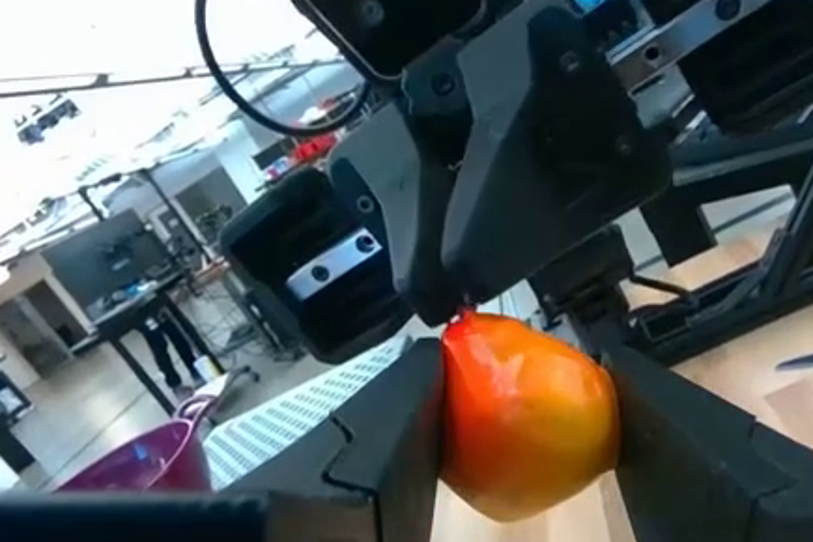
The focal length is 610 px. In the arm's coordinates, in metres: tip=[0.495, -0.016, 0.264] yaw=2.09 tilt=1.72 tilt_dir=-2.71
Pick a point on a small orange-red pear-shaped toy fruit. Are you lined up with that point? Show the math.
Small orange-red pear-shaped toy fruit: at (531, 430)
Where the gripper would land if lowered vertically: (524, 367)
Offset right in the image ≈ -0.001 m
Offset up in the image ≈ -0.022 m
Image right, in the arm's axes = (cos(yaw), sin(yaw)) = (cos(2.09), sin(2.09)) = (-0.496, 0.868)
Image up, in the arm's axes = (-sin(yaw), cos(yaw)) = (-0.868, -0.496)
Move = offset right × image right + offset up × image up = -0.001 × (-0.496, 0.868) + (-0.022) × (-0.868, -0.496) = (0.020, 0.010) m
Goal = tip + move = (0.495, -0.016) + (0.020, 0.010) = (0.515, -0.006) m
Distance to move = √(0.020² + 0.010²) = 0.022 m
Lined up (within 0.02 m)? 0.022 ≥ 0.02, so no
